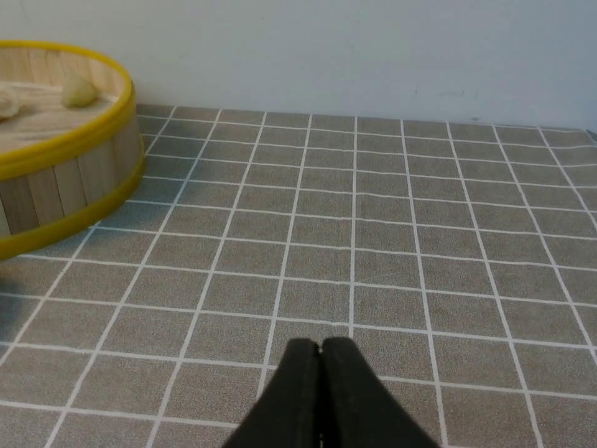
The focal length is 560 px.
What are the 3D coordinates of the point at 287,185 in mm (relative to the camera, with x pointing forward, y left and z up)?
(452, 9, 31)

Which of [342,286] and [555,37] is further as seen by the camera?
[555,37]

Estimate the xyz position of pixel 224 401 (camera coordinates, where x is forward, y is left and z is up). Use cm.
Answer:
(27.9, 3.7, -8.8)

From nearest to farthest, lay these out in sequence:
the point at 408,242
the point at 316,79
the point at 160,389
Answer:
the point at 160,389
the point at 408,242
the point at 316,79

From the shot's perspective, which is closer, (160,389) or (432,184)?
(160,389)

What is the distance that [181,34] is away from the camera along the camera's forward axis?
524 millimetres

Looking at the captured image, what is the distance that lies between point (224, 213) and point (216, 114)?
0.171m

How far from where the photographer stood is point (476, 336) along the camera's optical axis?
32.4cm

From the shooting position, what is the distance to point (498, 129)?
554 mm

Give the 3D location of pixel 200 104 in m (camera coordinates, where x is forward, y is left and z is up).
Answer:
(0.563, 0.098, 0.120)

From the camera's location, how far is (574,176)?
0.485 m

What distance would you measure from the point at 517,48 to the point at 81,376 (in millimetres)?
455

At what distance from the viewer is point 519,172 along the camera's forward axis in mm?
487

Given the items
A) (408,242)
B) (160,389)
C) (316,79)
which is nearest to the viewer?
(160,389)

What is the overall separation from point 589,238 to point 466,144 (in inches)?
6.01

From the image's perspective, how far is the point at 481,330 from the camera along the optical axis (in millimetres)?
328

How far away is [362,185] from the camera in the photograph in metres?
0.456

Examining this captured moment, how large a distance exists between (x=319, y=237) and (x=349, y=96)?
0.209m

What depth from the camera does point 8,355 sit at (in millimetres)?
295

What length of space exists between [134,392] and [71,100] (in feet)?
0.870

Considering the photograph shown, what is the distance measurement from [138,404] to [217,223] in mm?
157

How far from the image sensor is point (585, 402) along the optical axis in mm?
290
